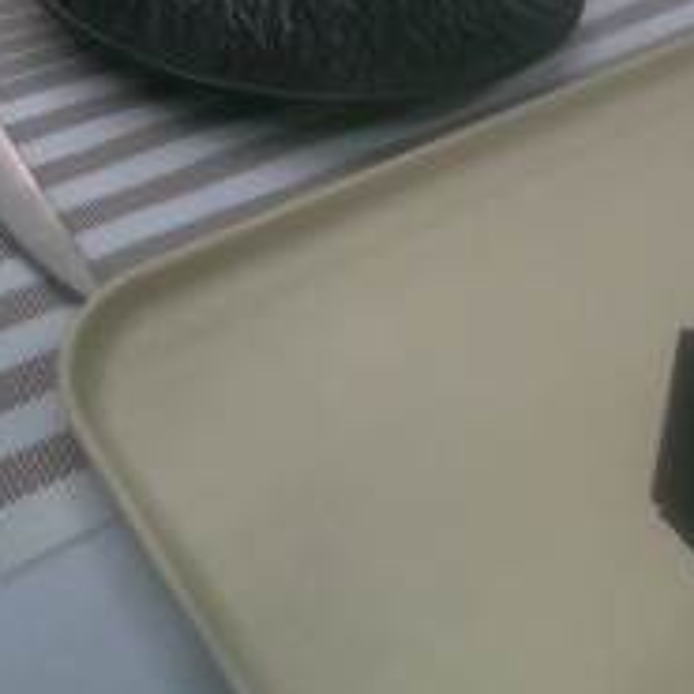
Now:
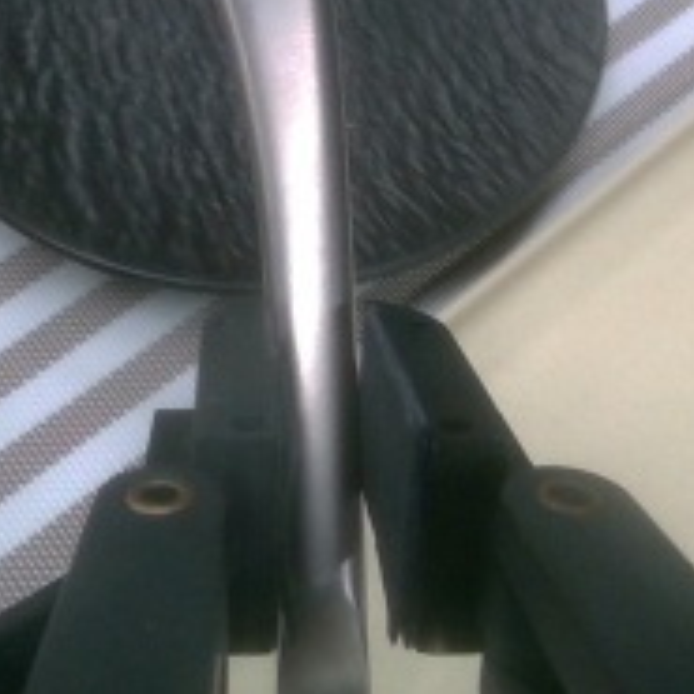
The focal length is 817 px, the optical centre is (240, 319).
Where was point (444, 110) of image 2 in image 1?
[458, 35]
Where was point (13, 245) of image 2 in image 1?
[101, 91]
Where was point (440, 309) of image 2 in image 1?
[451, 144]
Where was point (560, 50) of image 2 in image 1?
[551, 2]
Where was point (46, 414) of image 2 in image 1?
[115, 189]
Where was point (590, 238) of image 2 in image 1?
[578, 126]
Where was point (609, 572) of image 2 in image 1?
on the gripper
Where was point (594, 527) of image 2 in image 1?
on the gripper
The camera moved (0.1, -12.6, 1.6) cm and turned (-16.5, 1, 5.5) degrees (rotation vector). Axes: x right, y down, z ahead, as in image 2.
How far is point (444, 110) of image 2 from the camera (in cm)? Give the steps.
Match in image 1: (458, 35)
Lens distortion: small
With the camera's turn undone = (458, 35) rotated by (16.5, -1, -5.5) degrees = (432, -289)
Shift in y = -289 - 110 = -399 px
Pixels from centre = -289 - 319 = -608 px
Depth = (focal length * move down - pixels from centre * move ahead) / shift = (817 * (-12.6) - (-608) * 1.6) / (-399) = (-10294.2 - (-972.8)) / (-399) = -9321.4 / (-399) = 23.4 cm
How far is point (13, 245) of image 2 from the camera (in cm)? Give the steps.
Match in image 1: (101, 91)
Lens distortion: small
With the camera's turn undone = (101, 91) rotated by (16.5, -1, -5.5) degrees = (30, -176)
Shift in y = -176 - 245 = -421 px
Pixels from centre = -176 - 319 = -495 px
Depth = (focal length * move down - pixels from centre * move ahead) / shift = (817 * (-12.6) - (-495) * 1.6) / (-421) = (-10294.2 - (-792)) / (-421) = -9502.2 / (-421) = 22.6 cm
